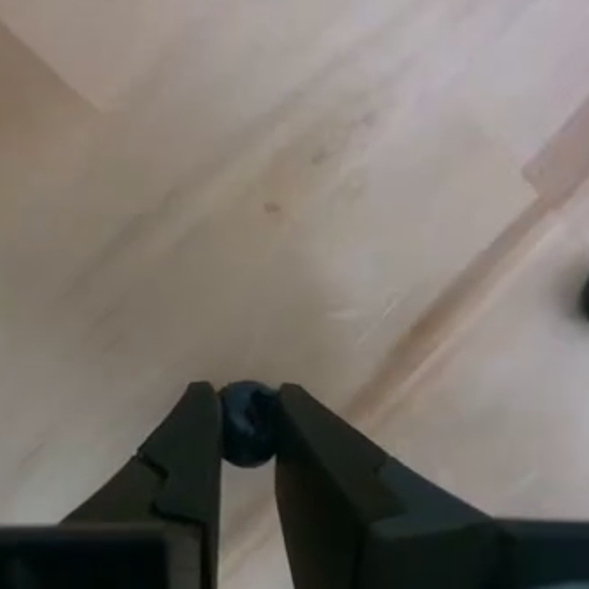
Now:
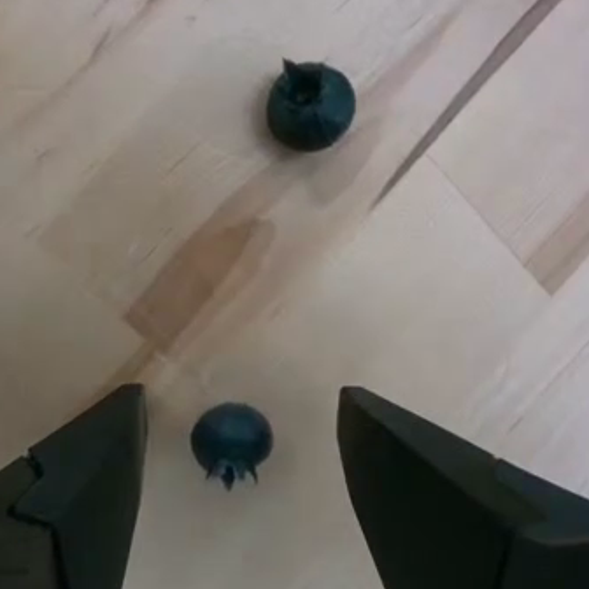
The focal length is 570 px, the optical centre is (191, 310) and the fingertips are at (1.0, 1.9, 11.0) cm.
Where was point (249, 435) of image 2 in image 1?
out of view
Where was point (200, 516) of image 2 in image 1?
[578, 367]
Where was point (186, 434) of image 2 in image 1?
[572, 291]
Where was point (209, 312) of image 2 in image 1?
out of view
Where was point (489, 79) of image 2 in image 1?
out of view
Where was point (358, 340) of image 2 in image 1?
out of view
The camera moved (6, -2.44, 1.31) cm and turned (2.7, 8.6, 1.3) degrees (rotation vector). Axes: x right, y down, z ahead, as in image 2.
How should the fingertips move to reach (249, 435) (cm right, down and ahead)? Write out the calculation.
Match in image 1: out of view, so can't triangulate
Estimated depth ~ 10.7 cm
Right of the camera = (x - centre x) * depth / focal length = (249 - 191) * 10.7 / 570 = 1.1 cm
Down from the camera = (y - centre y) * depth / focal length = (435 - 310) * 10.7 / 570 = 2.3 cm
From the fingertips = (right, down, depth) - fingertips = (1.1, 2.3, 10.7) - (1.0, 1.9, 11.0) = (0.1, 0.4, -0.3) cm
Would the fingertips close on that exact spot? yes
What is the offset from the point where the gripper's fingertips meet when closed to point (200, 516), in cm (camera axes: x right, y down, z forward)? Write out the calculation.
Match in image 1: (578, 367)
Lens distortion: small
With the camera's turn undone = (578, 367) rotated by (-2.7, -8.6, -1.3) degrees = (467, 381)
Disparity in x = 467 - 200 = 267 px
Pixels from centre = 467 - 191 = 276 px
Depth = (focal length * move right - pixels from centre * move ahead) / disparity = (570 * 6 - 276 * 1.31) / 267 = (3420 - 361.56) / 267 = 3058.44 / 267 = 11.5 cm
Right of the camera = (x - centre x) * depth / focal length = (200 - 191) * 11.5 / 570 = 0.2 cm
Down from the camera = (y - centre y) * depth / focal length = (516 - 310) * 11.5 / 570 = 4.2 cm
From the fingertips = (right, down, depth) - fingertips = (0.2, 4.2, 11.5) - (1.0, 1.9, 11.0) = (-0.8, 2.3, 0.5) cm
Would the fingertips close on that exact spot? no
